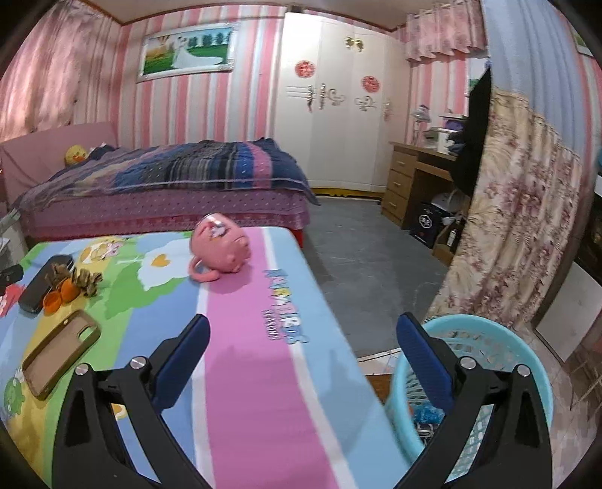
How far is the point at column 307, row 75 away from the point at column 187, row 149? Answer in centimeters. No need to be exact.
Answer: 142 centimeters
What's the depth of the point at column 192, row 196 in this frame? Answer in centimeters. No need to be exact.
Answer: 97 centimeters
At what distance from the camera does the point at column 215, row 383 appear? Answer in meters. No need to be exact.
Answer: 0.18 meters
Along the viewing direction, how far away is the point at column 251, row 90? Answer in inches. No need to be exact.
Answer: 93 inches
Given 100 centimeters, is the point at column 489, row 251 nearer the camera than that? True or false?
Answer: True
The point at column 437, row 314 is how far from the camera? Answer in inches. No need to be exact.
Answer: 27 inches
